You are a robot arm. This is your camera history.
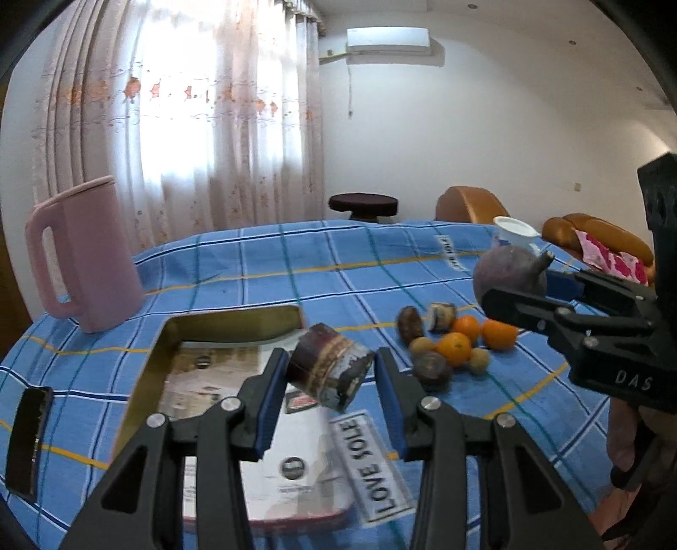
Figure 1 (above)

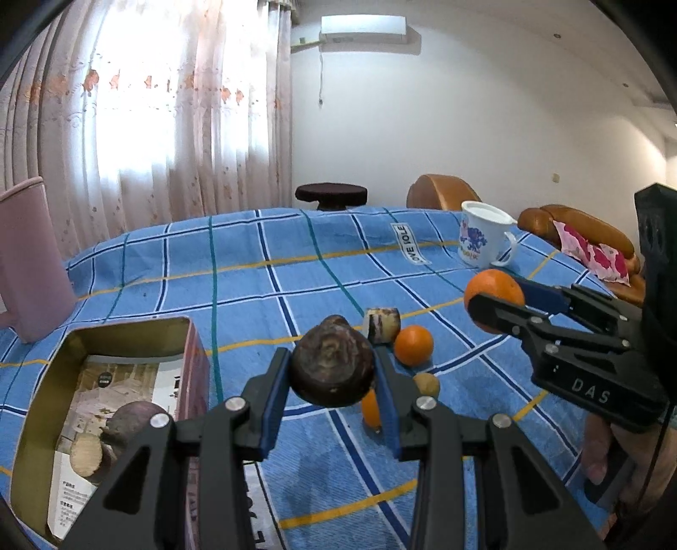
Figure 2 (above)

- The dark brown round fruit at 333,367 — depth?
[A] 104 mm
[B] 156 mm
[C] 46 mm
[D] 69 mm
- A
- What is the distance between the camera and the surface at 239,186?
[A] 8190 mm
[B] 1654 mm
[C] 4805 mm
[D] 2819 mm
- B
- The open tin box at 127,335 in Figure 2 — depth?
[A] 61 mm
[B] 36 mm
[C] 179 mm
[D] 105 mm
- C
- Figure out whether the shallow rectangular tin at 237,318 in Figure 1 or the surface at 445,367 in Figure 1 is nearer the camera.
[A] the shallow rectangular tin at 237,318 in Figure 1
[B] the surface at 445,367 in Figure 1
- B
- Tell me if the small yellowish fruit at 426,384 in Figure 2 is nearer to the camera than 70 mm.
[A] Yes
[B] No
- B
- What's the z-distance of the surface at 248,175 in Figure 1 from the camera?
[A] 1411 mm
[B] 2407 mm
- A
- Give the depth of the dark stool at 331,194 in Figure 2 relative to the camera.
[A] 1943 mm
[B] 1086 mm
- A
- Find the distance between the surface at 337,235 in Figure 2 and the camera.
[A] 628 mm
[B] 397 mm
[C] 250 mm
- B
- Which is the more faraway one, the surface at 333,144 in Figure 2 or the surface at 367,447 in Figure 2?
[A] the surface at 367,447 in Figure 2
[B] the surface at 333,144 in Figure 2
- B
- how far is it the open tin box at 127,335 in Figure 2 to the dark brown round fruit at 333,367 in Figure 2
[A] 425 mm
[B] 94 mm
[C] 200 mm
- C
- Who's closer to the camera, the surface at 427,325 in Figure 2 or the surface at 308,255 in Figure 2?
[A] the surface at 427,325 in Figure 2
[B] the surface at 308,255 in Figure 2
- A
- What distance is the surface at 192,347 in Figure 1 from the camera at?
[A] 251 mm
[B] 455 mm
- A
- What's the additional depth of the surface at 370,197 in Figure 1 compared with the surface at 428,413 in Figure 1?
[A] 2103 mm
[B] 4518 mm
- A
